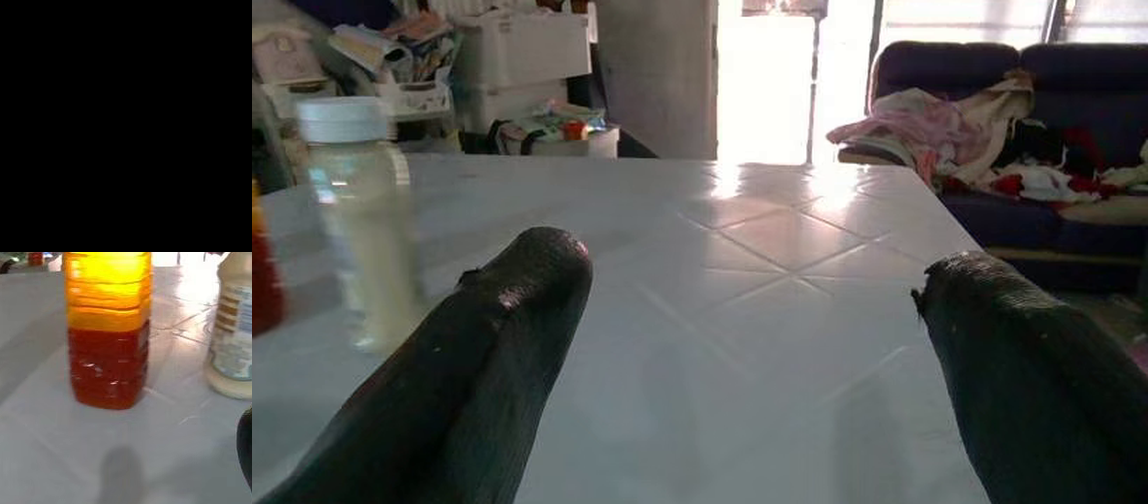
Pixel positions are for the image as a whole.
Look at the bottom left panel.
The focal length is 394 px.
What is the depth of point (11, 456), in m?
0.252
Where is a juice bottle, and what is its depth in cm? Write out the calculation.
Position in the image: (106, 289)
Opposite edges: (65, 292), (151, 292)
Apparent size = 151 − 65 = 86 px
True size ≈ 5.7 cm
Depth = focal length × true size / apparent size = 394 × 5.7 / 86 = 26.1 cm
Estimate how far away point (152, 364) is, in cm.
36.0
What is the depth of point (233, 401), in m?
0.290
